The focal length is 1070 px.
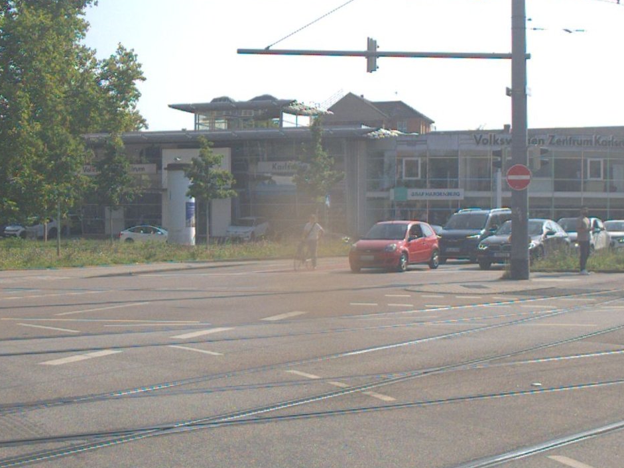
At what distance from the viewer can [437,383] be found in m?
9.98

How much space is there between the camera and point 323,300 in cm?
1924

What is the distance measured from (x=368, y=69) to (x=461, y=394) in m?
20.7

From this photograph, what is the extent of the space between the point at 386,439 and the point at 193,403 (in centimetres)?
195

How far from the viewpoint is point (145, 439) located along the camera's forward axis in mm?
7260

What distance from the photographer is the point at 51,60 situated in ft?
160

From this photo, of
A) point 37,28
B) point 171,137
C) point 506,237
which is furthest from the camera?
point 171,137

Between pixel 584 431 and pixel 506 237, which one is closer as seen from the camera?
pixel 584 431

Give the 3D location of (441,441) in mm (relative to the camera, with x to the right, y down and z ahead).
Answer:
(872, 1341, 7451)

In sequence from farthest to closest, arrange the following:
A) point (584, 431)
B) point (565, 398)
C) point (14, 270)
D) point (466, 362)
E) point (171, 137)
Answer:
point (171, 137)
point (14, 270)
point (466, 362)
point (565, 398)
point (584, 431)

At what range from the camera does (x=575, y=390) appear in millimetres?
9732

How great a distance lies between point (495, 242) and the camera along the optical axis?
33515 mm

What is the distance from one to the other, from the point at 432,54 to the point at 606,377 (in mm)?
18265

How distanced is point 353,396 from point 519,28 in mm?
19448

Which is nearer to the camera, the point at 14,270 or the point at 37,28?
the point at 14,270

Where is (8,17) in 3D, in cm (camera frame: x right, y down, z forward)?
(-1446, -989, 4994)

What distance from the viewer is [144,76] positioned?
183 ft

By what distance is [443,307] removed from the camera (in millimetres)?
18416

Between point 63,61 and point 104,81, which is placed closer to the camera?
point 63,61

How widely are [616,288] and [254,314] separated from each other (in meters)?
10.4

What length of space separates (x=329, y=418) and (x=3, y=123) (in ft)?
141

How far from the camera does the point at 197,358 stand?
1139 cm

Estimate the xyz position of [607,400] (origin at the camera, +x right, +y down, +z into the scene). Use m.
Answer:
(2.44, 1.32, 9.28)
